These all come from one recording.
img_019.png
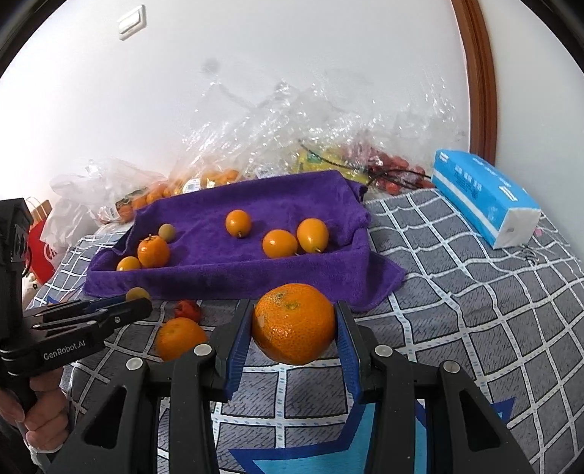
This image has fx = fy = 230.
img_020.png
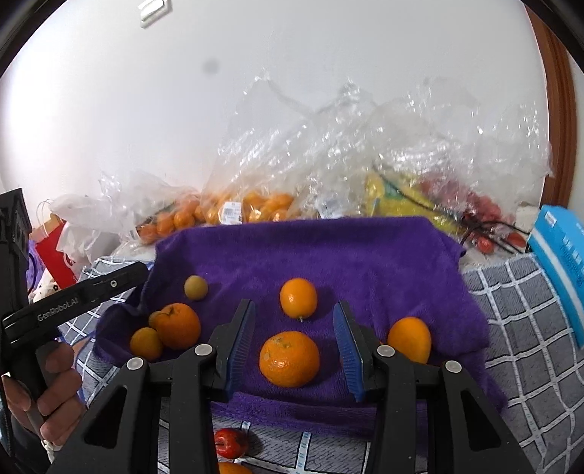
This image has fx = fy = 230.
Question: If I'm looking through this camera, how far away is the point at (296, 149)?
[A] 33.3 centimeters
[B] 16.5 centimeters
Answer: [A] 33.3 centimeters

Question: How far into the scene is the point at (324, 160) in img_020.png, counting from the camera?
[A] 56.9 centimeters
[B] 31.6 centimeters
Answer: [B] 31.6 centimeters

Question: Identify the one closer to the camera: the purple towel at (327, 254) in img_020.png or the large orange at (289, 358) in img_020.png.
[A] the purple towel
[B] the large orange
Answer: [B] the large orange

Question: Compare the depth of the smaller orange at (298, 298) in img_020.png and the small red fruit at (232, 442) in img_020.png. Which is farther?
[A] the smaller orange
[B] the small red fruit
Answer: [A] the smaller orange

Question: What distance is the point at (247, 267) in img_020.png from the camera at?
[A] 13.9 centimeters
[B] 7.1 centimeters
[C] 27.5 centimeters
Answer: [C] 27.5 centimeters

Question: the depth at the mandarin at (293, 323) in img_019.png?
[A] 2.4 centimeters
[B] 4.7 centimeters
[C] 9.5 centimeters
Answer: [C] 9.5 centimeters

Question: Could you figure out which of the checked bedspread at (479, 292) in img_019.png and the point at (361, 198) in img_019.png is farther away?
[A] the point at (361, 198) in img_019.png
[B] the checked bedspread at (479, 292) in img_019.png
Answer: [A] the point at (361, 198) in img_019.png

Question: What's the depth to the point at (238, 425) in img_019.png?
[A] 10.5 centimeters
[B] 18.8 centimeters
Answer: [A] 10.5 centimeters

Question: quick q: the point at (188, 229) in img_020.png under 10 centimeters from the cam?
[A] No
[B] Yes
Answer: [A] No

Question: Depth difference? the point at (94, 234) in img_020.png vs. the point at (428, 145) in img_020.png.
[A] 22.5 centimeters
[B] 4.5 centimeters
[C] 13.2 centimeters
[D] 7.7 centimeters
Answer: [A] 22.5 centimeters

